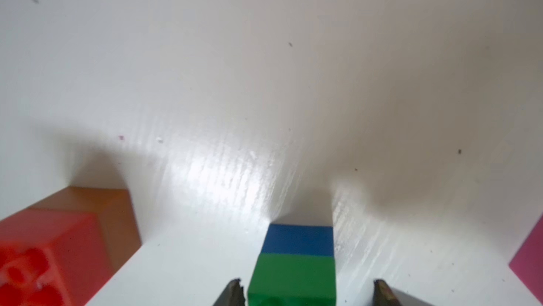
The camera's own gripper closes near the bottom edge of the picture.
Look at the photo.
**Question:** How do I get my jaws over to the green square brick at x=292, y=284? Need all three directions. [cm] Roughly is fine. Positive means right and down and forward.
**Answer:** (-1, -1, +0)

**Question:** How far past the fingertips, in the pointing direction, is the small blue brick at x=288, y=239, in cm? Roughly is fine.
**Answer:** 2

